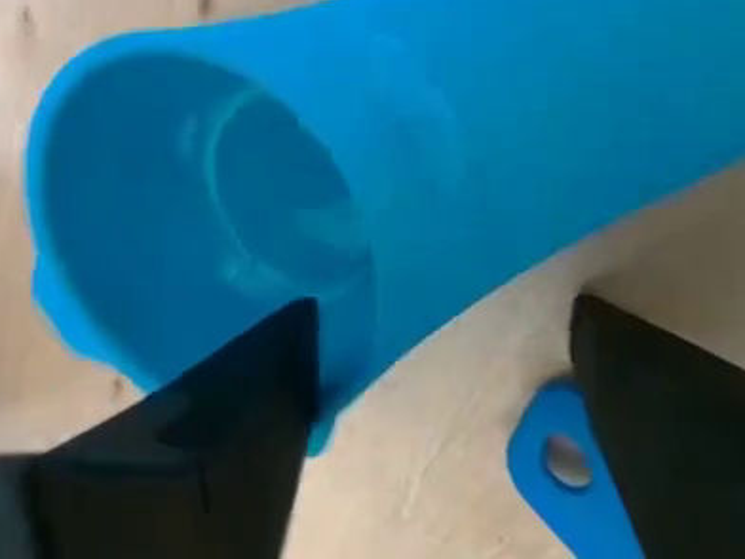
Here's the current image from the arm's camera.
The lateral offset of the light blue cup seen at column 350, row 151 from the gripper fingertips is 0.015 m to the left.
